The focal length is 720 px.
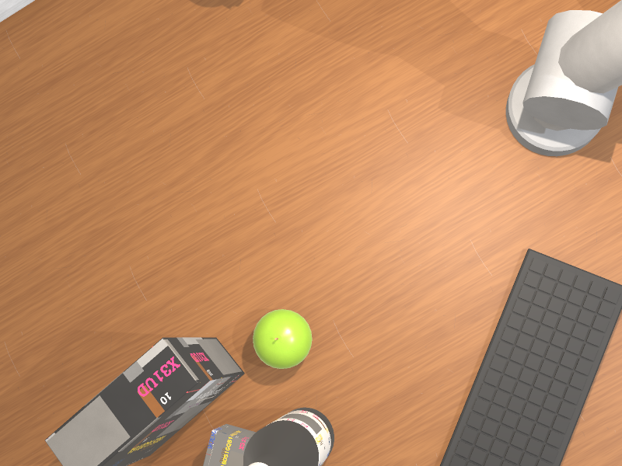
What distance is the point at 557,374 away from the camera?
89.1cm

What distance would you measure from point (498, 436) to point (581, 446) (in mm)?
103

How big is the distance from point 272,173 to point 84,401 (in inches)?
15.92

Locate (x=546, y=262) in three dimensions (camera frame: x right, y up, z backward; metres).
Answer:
(0.297, -0.037, -0.915)

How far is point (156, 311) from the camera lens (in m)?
0.993

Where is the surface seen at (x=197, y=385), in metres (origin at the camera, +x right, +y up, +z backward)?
(-0.120, -0.162, -0.769)

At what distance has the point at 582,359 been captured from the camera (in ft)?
2.926

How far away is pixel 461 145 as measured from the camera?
965 mm

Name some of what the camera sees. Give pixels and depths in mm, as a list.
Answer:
- box (146,403): 762 mm

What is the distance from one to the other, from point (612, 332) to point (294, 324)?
1.288ft

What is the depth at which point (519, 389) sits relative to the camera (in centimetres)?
89.5

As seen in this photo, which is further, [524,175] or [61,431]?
[524,175]

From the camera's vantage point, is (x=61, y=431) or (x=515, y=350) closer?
(x=61, y=431)

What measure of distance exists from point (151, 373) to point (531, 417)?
18.22 inches

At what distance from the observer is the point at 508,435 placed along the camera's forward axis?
889 millimetres

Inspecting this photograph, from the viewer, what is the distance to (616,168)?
932 millimetres

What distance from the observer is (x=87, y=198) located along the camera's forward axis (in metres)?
1.032

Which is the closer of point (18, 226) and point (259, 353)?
point (259, 353)
